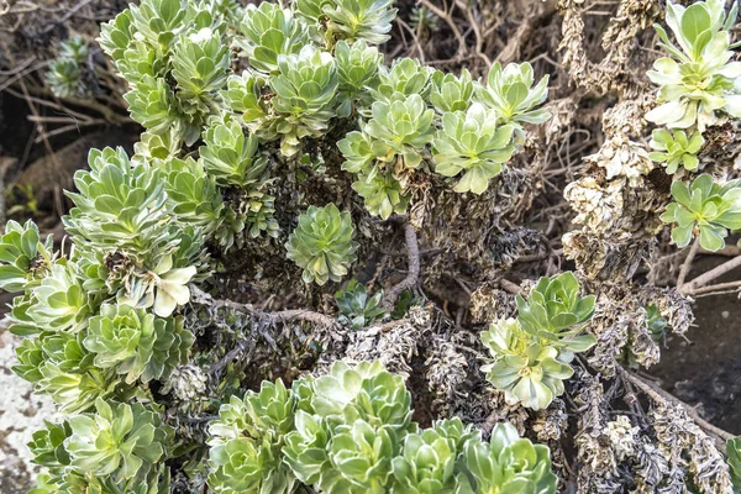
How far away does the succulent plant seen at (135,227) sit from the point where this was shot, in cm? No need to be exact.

100

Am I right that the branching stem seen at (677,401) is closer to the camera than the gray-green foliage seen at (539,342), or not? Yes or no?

no

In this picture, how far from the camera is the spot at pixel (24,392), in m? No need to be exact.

1.45

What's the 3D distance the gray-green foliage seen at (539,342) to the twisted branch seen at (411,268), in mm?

280

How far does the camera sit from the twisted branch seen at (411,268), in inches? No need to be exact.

49

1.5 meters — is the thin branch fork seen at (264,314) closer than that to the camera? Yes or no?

yes

